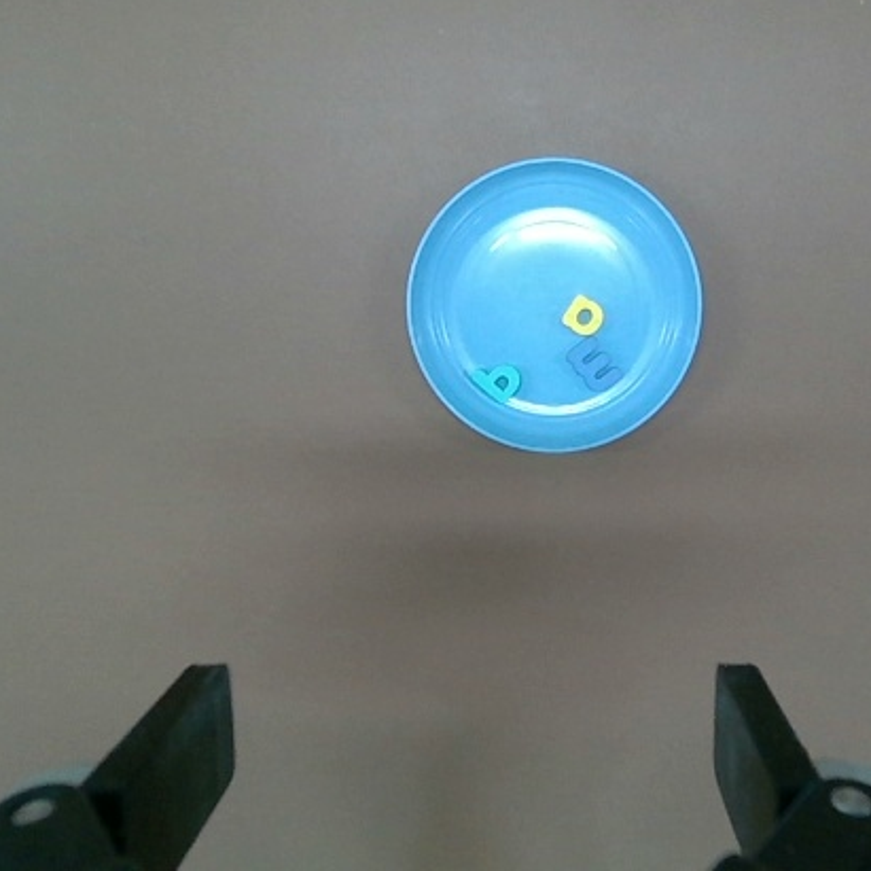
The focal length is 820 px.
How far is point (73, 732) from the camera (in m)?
0.621
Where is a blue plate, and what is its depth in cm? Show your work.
Position in the image: (552, 278)
Edges: (407, 305), (700, 305)
Size in pixels = 700 - 407 = 293 px
Physical size ~ 19.6 cm
Distance from the camera = focal length * physical size / size in pixels = 820 * 19.6 / 293 = 54.9 cm
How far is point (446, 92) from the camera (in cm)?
55.7
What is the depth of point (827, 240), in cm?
56.5
